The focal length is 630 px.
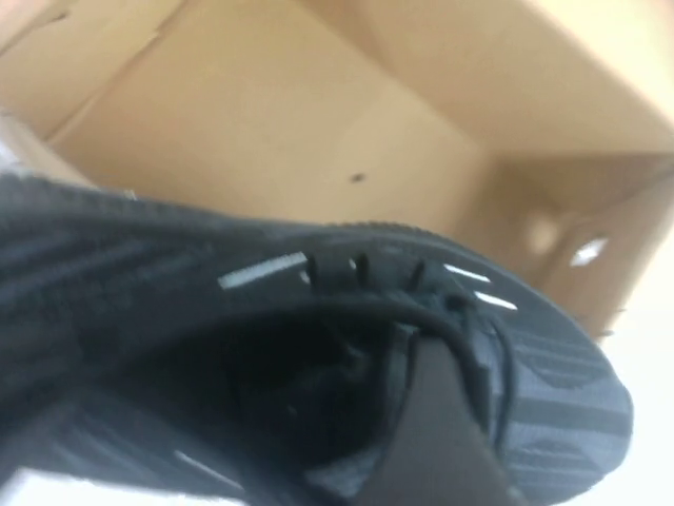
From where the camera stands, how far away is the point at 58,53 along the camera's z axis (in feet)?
1.116

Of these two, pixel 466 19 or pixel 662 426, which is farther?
pixel 662 426

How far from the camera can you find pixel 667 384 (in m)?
0.443

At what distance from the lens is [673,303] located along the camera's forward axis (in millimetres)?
437

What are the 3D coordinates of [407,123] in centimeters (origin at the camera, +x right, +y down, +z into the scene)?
(5.5, -9.6, 44.6)

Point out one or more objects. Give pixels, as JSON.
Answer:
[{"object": "shoe", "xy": [548, 359]}]

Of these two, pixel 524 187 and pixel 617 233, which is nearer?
pixel 617 233

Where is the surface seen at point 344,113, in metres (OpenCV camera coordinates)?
(0.011, -0.102, 0.439)

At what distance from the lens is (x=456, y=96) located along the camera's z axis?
1.400ft

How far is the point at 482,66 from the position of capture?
0.390m

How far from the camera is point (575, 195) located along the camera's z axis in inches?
17.14

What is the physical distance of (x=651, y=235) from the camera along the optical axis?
1.069ft

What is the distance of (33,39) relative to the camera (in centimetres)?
31.2

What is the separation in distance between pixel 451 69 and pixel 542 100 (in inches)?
2.45

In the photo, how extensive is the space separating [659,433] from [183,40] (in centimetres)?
41.7

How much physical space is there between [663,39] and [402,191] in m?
0.178

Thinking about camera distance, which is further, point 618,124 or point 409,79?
point 409,79

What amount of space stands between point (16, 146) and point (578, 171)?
0.330 meters
